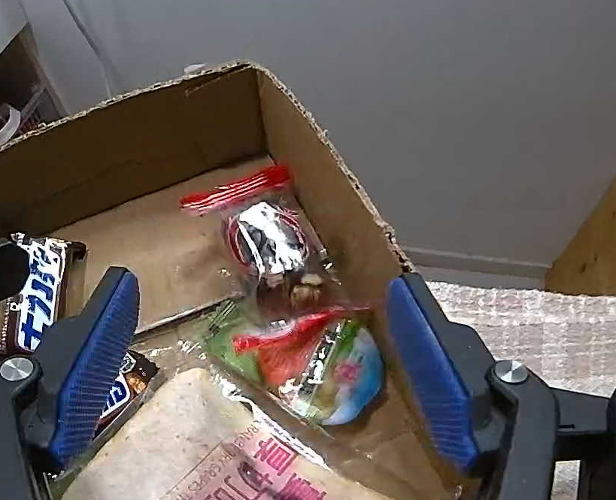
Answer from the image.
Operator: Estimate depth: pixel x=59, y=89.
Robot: around 69.7 centimetres
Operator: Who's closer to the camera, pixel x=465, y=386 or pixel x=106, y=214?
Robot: pixel x=465, y=386
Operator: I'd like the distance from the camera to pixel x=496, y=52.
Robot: around 48.6 centimetres
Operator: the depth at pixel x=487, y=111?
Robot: around 57.0 centimetres
